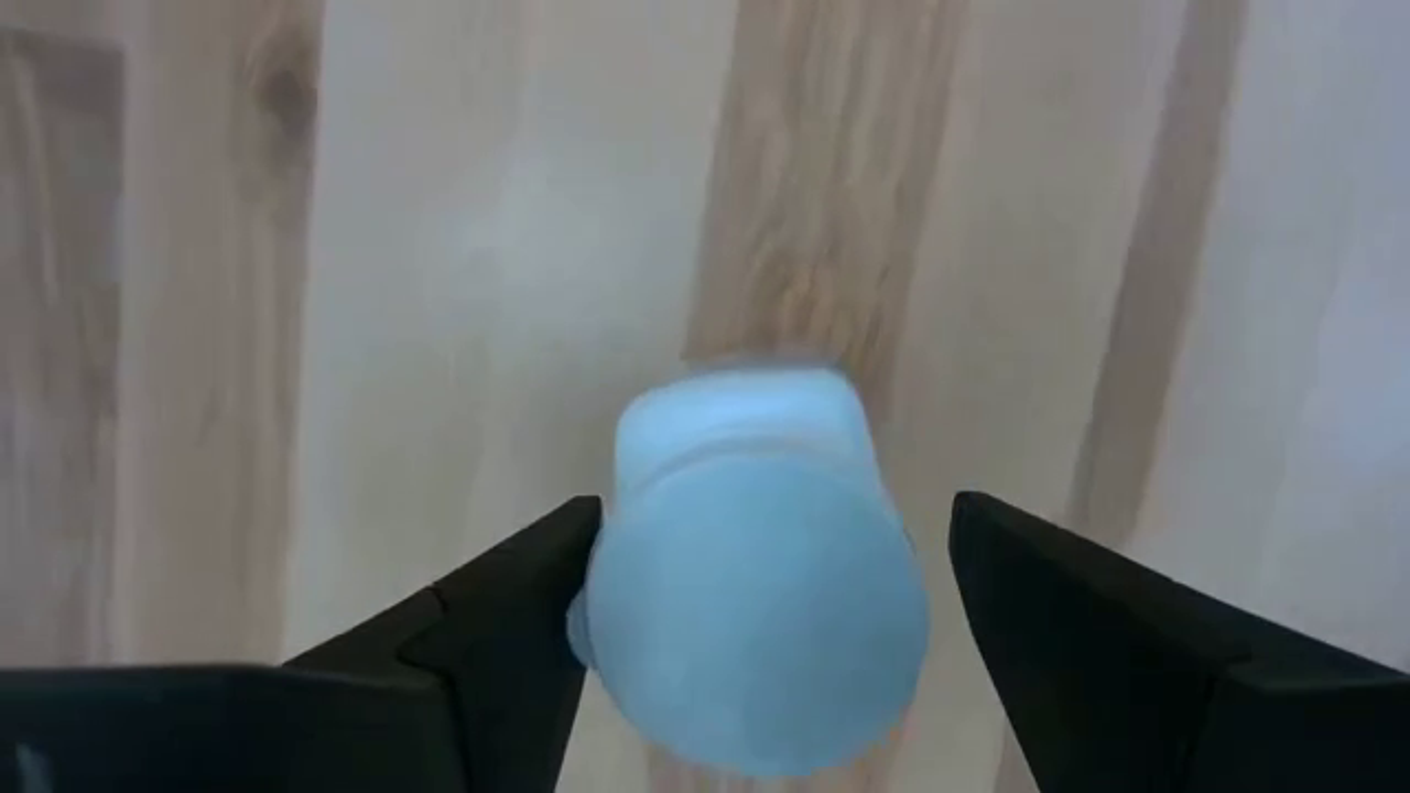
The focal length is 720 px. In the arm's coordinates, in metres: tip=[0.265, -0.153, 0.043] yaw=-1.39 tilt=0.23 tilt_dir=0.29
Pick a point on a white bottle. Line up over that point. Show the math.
White bottle: at (761, 560)
Spot straight below the gripper: (777, 529)
Gap right in the image ≈ -0.004 m
Gap up in the image ≈ 0.006 m (measured parallel to the ground, though from here the point appears below the landing spot)
Image right, in the arm's axes = (cos(yaw), sin(yaw)) = (cos(-1.39), sin(-1.39)) = (0.180, -0.984)
Image up, in the arm's axes = (-sin(yaw), cos(yaw)) = (0.984, 0.180)
Move = gap right × image right + gap up × image up = -0.004 × (0.180, -0.984) + 0.006 × (0.984, 0.180) = (0.005, 0.005) m
Target = tip + move = (0.265, -0.153) + (0.005, 0.005) = (0.270, -0.148) m
Distance to move = √(0.005² + 0.005²) = 0.007 m
Already lined up (within 0.02 m)? 0.007 < 0.02, so yes
